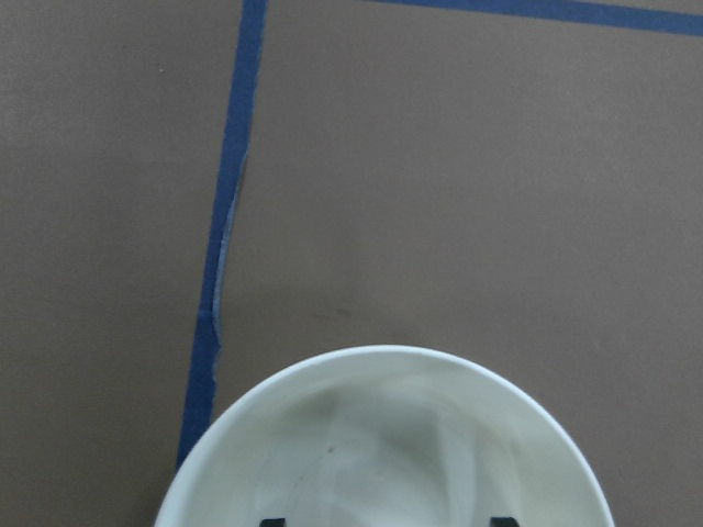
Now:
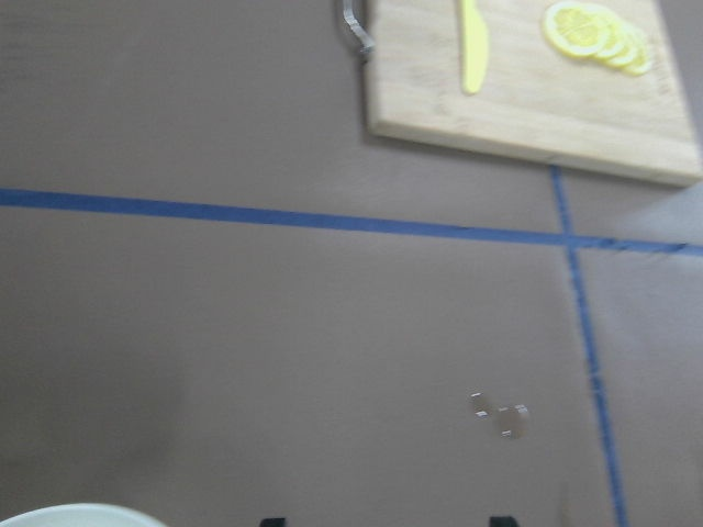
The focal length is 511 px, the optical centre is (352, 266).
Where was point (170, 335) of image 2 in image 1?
[521, 176]
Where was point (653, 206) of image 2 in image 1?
out of view
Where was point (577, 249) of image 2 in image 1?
out of view
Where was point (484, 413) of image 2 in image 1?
out of view
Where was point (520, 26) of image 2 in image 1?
out of view
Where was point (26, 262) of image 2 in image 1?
[347, 68]
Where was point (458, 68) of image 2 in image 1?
out of view
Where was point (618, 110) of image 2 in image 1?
out of view
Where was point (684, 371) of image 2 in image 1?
out of view
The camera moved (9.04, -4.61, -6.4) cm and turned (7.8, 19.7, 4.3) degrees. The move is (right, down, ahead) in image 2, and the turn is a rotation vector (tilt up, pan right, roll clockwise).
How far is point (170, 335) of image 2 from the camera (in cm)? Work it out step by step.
In image 1: (521, 176)
Lens distortion: small
Without the rotation = (521, 176) rotated by (-7.8, -19.7, -4.3) degrees = (334, 244)
Disparity in x = 334 − 170 = 164 px
Pixels from centre = 334 − 352 = -18 px
Depth = (focal length × move right − pixels from centre × move ahead) / disparity = (511 × 9.04 − (-18) × (-6.4)) / 164 = (4619.44 − 115.2) / 164 = 4504.24 / 164 = 27.5 cm
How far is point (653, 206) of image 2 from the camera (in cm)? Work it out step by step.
In image 1: out of view, so can't triangulate
Depth ≈ 45.5 cm
